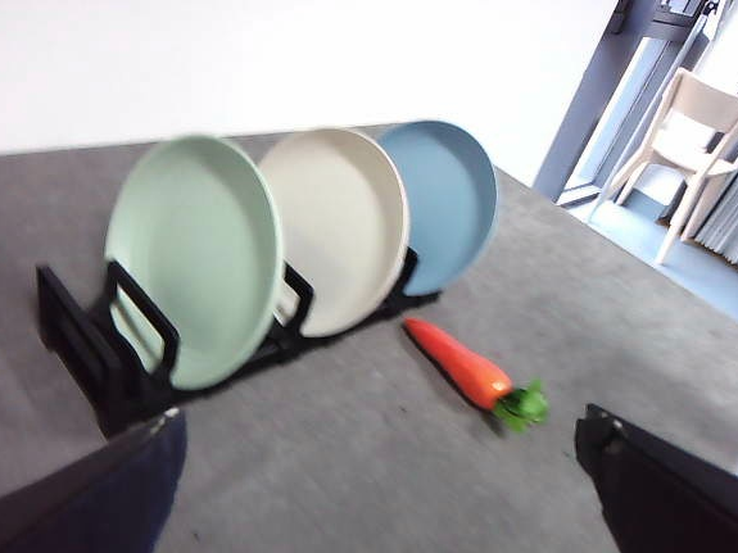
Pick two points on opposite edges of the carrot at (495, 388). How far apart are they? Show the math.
Physical size ~ 14.4 cm
Opposite edges: (421, 349), (545, 415)
Size in pixels = sqrt((545 - 421)**2 + (415 - 349)**2) = 140 px
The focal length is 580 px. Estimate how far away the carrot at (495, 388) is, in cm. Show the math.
Depth = focal length * physical size / size in pixels = 580 * 14.4 / 140 = 59.7 cm
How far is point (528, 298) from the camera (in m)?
0.771
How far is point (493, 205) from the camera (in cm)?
62.1
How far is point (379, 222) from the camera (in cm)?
53.9
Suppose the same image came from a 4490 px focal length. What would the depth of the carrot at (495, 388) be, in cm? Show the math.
Depth = focal length * physical size / size in pixels = 4490 * 14.4 / 140 = 461.8 cm
